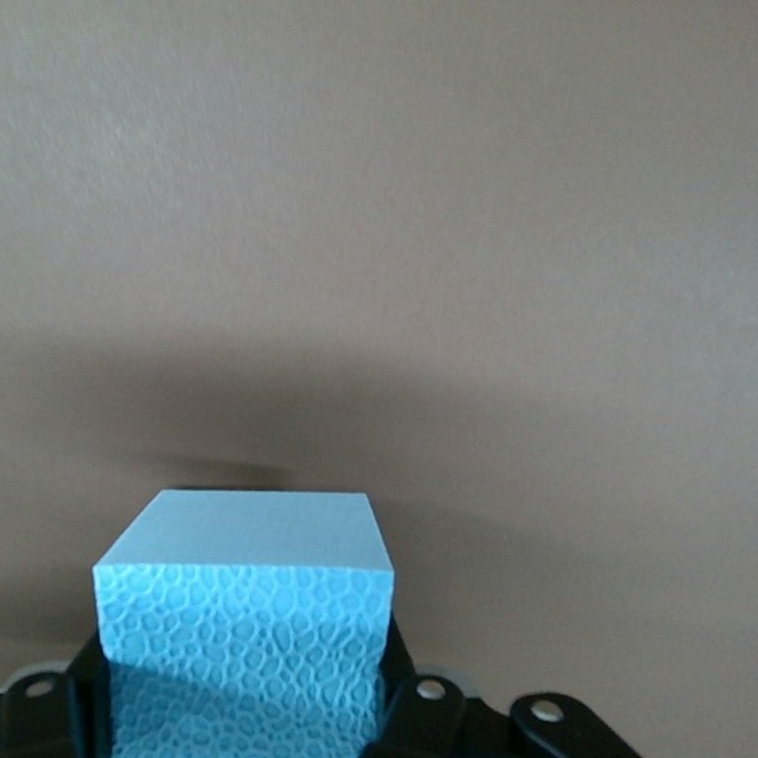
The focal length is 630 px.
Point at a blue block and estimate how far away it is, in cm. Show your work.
Pixel: (245, 599)
Edges: (100, 631), (385, 631)
Span in pixels = 385 - 100 = 285 px
True span ≈ 5.8 cm
Distance = focal length × true span / span in pixels = 630 × 5.8 / 285 = 12.8 cm
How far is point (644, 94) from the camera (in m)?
0.200
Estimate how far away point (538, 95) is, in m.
0.196
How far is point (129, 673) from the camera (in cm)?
12.8
